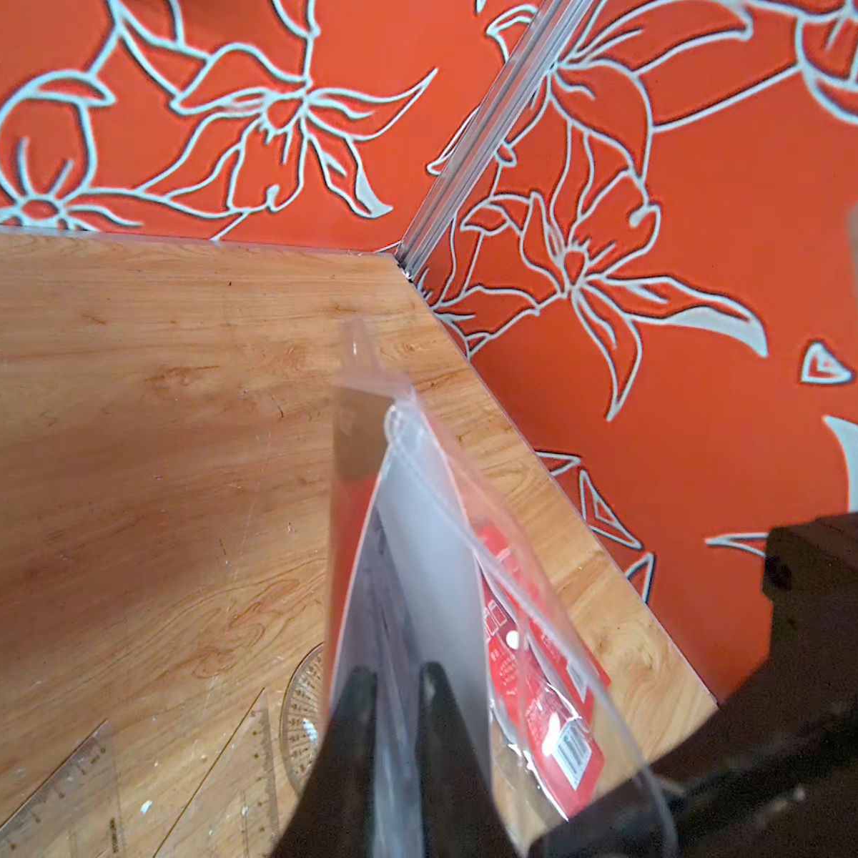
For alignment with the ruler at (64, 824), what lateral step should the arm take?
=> 14.5cm to the left
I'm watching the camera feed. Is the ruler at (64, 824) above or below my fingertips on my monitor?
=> below
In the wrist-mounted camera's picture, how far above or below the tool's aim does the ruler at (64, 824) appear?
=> 15.7cm down
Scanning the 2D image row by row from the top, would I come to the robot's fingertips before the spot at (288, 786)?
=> yes
